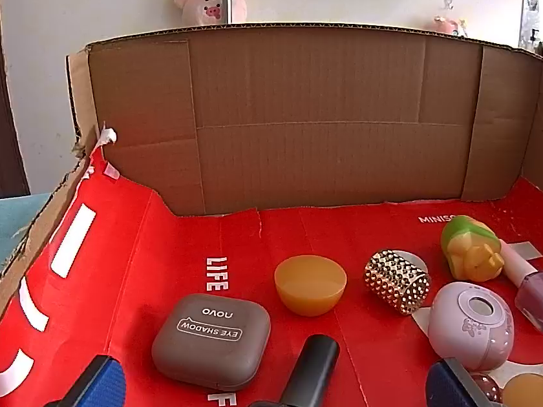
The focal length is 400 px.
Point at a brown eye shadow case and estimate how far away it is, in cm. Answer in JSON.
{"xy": [211, 338], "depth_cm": 16.9}
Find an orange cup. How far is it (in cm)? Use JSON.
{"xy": [311, 285], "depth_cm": 20.0}
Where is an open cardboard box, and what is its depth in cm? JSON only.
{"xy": [329, 123], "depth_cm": 26.6}
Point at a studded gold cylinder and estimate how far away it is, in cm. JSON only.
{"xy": [397, 281], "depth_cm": 19.9}
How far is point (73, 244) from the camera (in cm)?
19.3
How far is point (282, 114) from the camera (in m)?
0.26
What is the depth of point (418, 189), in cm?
30.2
